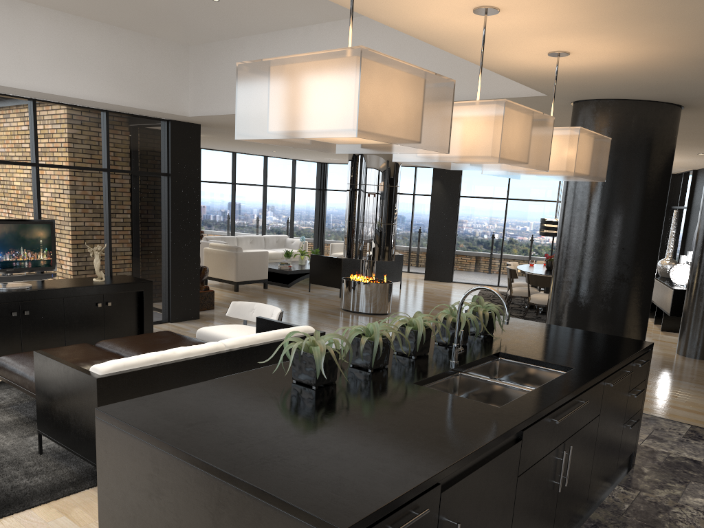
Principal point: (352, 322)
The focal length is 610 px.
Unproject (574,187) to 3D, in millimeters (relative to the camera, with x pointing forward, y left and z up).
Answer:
(4998, -1832, 1110)

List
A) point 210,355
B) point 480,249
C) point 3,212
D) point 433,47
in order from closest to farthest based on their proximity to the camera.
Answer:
1. point 210,355
2. point 433,47
3. point 3,212
4. point 480,249

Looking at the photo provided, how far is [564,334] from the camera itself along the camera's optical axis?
3.97 meters

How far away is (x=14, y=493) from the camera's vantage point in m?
3.65

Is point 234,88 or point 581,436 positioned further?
point 234,88

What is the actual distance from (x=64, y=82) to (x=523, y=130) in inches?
217

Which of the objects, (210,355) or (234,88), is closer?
(210,355)

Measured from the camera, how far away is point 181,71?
24.1ft

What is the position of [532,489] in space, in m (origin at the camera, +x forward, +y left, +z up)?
(2.53, -0.75, -0.70)

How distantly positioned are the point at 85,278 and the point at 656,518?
6483mm

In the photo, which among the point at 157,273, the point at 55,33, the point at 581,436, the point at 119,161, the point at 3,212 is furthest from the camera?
the point at 157,273

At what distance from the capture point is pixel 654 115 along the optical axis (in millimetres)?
4761

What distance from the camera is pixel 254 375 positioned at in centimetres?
271

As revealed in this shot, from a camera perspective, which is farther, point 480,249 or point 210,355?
point 480,249

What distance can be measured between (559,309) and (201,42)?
518 cm

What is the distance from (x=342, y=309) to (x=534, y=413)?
7937 mm

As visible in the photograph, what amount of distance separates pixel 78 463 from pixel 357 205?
656cm

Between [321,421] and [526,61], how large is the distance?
2.72 metres

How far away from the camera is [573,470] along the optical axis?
2.95 m

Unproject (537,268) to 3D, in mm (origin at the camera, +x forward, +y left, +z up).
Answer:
(11298, -3462, 1000)

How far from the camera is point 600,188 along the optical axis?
16.0 ft

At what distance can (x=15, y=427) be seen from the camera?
4.61 meters

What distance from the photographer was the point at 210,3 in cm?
618
